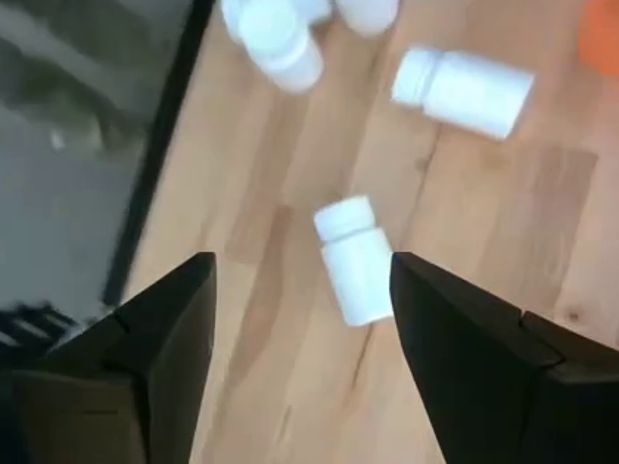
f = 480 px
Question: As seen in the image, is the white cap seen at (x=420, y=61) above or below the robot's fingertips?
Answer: Above.

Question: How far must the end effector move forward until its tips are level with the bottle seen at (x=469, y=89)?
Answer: 17.5 cm.

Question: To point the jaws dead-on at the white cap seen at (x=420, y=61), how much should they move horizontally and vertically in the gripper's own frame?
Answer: 8.0 cm to the right / 3.3 cm up.

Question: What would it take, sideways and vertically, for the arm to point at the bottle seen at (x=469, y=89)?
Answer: 10.2 cm to the right / 1.9 cm up.

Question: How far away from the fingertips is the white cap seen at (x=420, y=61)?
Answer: 21.3 cm.

